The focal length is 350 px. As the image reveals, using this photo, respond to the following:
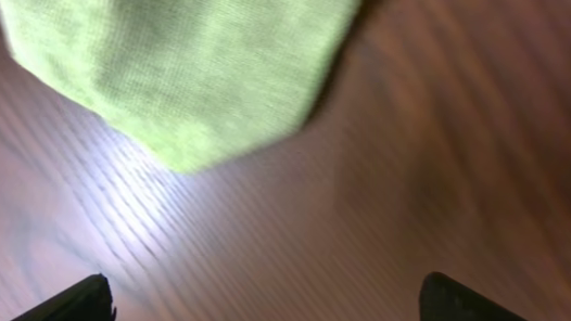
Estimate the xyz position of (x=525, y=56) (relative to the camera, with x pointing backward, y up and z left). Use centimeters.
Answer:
(-16.3, 4.6, -10.6)

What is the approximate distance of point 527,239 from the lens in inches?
6.91

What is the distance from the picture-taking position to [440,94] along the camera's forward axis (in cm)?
17.0

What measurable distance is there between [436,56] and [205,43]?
10.7 centimetres

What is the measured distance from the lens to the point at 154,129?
0.587 ft

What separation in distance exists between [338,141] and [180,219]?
0.10 m

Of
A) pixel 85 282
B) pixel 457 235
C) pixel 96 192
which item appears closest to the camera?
pixel 85 282

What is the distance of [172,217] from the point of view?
0.20m

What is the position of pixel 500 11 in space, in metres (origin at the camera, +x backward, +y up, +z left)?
(-0.162, 0.065, -0.094)

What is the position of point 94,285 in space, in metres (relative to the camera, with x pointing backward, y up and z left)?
(-0.083, -0.031, 0.047)

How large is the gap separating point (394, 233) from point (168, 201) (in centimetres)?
12.3

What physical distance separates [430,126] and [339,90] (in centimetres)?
4.6

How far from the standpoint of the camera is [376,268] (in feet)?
0.61

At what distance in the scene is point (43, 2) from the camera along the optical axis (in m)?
0.15

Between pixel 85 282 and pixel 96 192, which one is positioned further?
pixel 96 192

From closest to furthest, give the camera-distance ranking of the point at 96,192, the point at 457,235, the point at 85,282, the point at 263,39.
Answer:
1. the point at 85,282
2. the point at 263,39
3. the point at 457,235
4. the point at 96,192

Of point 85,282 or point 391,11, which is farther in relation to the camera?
point 391,11

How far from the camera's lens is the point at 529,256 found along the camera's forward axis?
177mm

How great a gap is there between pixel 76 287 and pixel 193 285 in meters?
0.13

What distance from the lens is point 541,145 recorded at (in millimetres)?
168

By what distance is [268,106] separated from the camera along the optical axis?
0.562ft

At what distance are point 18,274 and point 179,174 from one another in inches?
5.52
